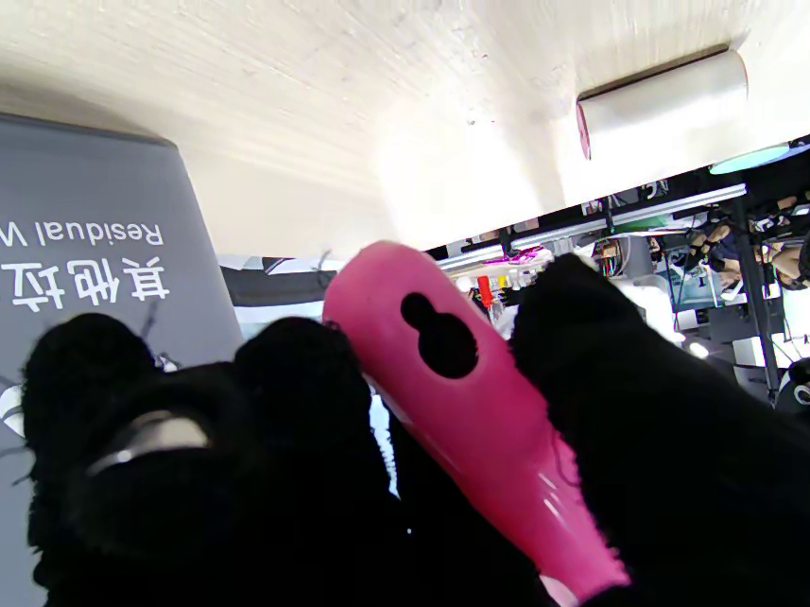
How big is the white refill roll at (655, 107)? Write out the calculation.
True size ≈ 11.8 cm
Opposite edges: (580, 131), (746, 79)
Size in the image = √((746 − 580)² + (131 − 79)²) = 174 px
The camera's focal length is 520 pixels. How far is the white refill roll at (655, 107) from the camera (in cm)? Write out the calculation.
Depth = focal length × true size / size in the image = 520 × 11.8 / 174 = 35.3 cm
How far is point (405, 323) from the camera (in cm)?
10.0
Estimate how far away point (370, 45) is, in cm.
24.3
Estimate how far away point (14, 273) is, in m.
0.21
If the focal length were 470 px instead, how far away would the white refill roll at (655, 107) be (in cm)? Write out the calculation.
Depth = focal length × true size / size in the image = 470 × 11.8 / 174 = 31.9 cm
